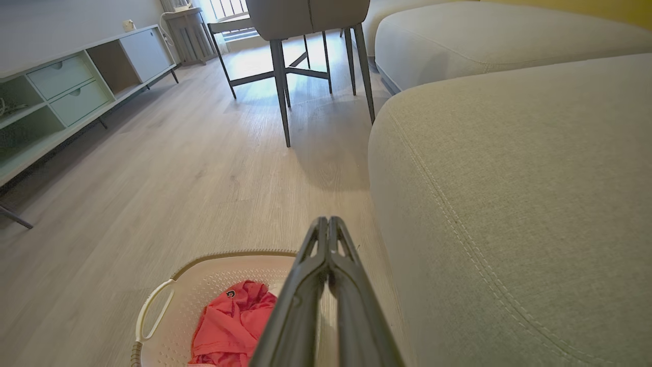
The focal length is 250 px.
Can you tell how far pixel column 314, row 145 is from the camera?
41.8 in
Give the range difference of pixel column 254, row 139 relative to pixel column 87, row 340.
25.8 in
Looking at this photo, what's the depth of pixel column 304, row 165?
37.5 in
Find the distance between pixel column 87, row 340 and pixel column 314, row 145.
35.0 in
From where this photo was taken, how far away is pixel column 580, row 319?
6.2 in
Pixel column 310, row 109 vs pixel column 401, row 111: is the first one nearer the camera? True or false?
false
